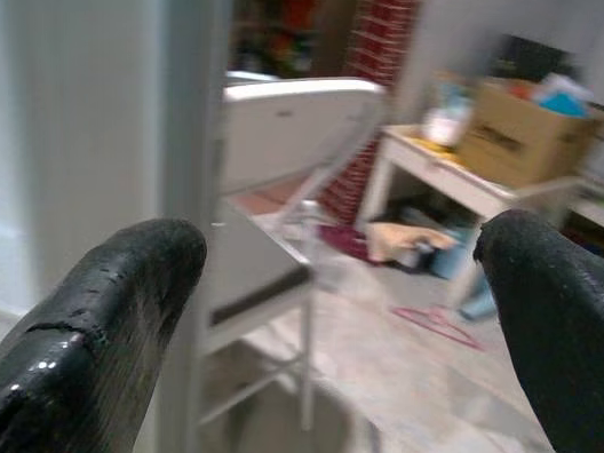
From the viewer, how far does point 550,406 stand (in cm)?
7.5

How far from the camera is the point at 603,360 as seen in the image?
64 millimetres

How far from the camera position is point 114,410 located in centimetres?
6.7

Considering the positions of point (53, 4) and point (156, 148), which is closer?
point (53, 4)

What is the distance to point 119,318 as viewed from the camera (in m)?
0.064

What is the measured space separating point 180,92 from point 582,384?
0.780 feet

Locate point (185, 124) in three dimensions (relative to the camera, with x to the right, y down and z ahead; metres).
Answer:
(-0.068, -0.060, 0.267)

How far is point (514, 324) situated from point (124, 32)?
220mm

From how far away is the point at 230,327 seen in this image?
0.672 m

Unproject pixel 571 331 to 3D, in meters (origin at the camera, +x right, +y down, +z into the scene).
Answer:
(0.041, 0.016, 0.071)

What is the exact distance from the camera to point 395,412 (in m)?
1.095

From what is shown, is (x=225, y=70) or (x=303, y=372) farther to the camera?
(x=303, y=372)

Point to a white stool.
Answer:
(277, 144)

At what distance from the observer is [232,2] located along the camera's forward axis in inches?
9.82

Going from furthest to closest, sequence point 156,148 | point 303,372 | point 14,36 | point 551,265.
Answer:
1. point 303,372
2. point 156,148
3. point 14,36
4. point 551,265

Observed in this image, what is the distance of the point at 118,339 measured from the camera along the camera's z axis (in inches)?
2.54

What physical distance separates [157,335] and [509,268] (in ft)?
0.216
